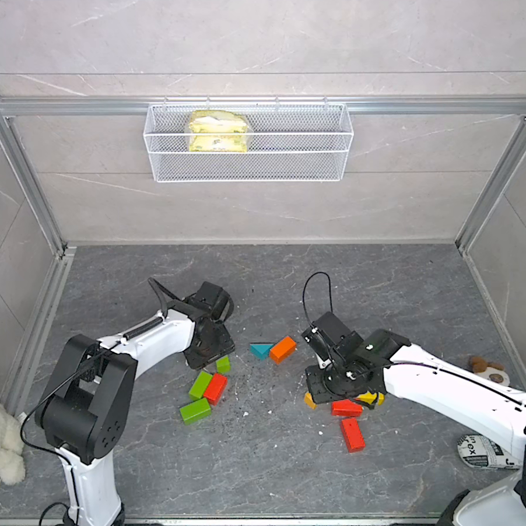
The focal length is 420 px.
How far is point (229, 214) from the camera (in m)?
1.196
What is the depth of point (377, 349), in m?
0.600
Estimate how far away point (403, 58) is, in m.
0.873
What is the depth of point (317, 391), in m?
0.752
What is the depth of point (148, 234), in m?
1.243
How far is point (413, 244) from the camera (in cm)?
123.6
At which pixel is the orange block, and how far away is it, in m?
(284, 349), 0.981 m
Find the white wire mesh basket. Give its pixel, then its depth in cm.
(283, 147), 90.1 cm
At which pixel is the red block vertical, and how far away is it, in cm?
(353, 437), 86.9 cm
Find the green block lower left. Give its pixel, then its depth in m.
(190, 413), 0.887 m
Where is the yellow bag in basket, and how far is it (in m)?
(211, 131), 0.892 m
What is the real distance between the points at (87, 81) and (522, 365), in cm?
120.7
